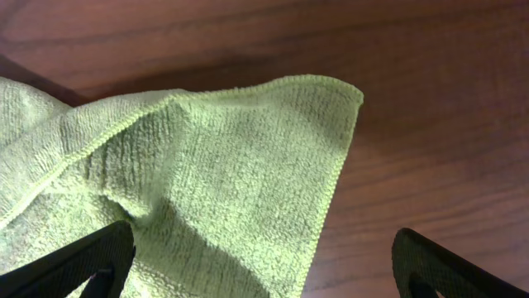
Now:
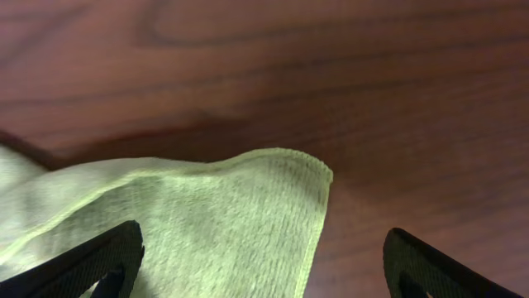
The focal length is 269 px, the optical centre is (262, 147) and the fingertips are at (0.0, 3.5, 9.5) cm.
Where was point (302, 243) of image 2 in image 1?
[325, 173]
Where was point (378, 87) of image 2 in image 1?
[404, 22]
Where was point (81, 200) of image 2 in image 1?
[114, 128]
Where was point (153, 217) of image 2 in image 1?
[181, 150]
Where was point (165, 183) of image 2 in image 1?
[193, 118]
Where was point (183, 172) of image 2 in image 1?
[211, 104]
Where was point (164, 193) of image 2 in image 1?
[192, 128]
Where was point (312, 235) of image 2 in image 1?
[335, 166]
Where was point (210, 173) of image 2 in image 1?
[238, 104]
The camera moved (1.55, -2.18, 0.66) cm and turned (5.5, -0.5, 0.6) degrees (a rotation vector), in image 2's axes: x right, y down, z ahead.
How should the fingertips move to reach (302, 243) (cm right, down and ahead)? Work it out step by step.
Match in image 1: (325, 173)
Lens distortion: small
Without the rotation = (325, 173) rotated by (-5.5, 0.5, -0.6) degrees = (329, 199)
Parallax in y = 199 - 243 = -44 px
Pixels from centre = 199 - 147 = 52 px
Depth = (focal length * move down - pixels from centre * move ahead) / parallax = (269 * (-2.18) - 52 * 0.66) / (-44) = (-586.42 - 34.32) / (-44) = -620.74 / (-44) = 14.1 cm
Right of the camera = (x - centre x) * depth / focal length = (302 - 262) * 14.1 / 269 = 2.1 cm
Down from the camera = (y - centre y) * depth / focal length = (243 - 147) * 14.1 / 269 = 5.0 cm
Offset = (right, down, depth) - fingertips = (2.1, 5.0, 14.1) - (0.0, 3.5, 9.5) = (2.1, 1.5, 4.6) cm
Would the fingertips close on that exact spot? no
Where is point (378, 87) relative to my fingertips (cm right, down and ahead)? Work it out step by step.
Match in image 1: (404, 22)
Lens distortion: small
Without the rotation = (404, 22) rotated by (-5.5, 0.5, -0.6) degrees = (400, 50)
Parallax in y = 50 - 87 = -37 px
Pixels from centre = 50 - 147 = -97 px
Depth = (focal length * move down - pixels from centre * move ahead) / parallax = (269 * (-2.18) - (-97) * 0.66) / (-37) = (-586.42 - (-64.02)) / (-37) = -522.4 / (-37) = 14.1 cm
Right of the camera = (x - centre x) * depth / focal length = (378 - 262) * 14.1 / 269 = 6.1 cm
Down from the camera = (y - centre y) * depth / focal length = (87 - 147) * 14.1 / 269 = -3.1 cm
Offset = (right, down, depth) - fingertips = (6.1, -3.1, 14.1) - (0.0, 3.5, 9.5) = (6.1, -6.6, 4.6) cm
Would the fingertips close on that exact spot? no
